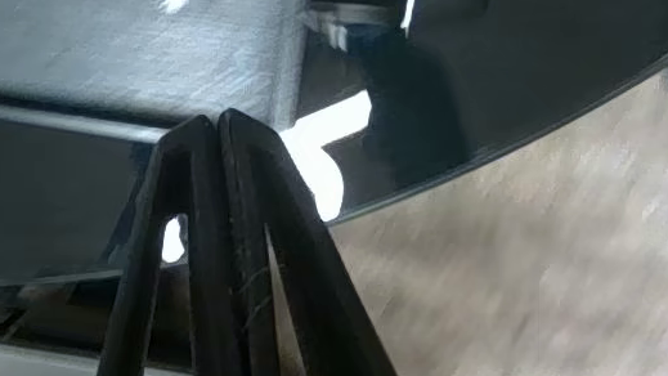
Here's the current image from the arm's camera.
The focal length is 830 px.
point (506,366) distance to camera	83.8 cm
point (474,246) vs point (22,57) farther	Point (474,246)
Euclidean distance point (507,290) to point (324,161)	52.8 cm
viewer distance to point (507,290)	81.0 cm
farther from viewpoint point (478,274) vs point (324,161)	Point (478,274)
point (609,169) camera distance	76.9 cm
